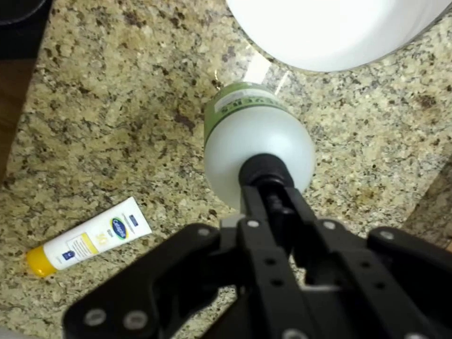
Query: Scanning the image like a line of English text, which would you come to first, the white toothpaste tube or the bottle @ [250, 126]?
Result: the white toothpaste tube
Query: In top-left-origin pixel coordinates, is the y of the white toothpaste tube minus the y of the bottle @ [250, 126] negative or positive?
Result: positive
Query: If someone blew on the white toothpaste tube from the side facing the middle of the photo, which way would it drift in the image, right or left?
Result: left
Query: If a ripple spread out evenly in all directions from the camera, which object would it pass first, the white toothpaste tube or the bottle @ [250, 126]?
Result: the bottle
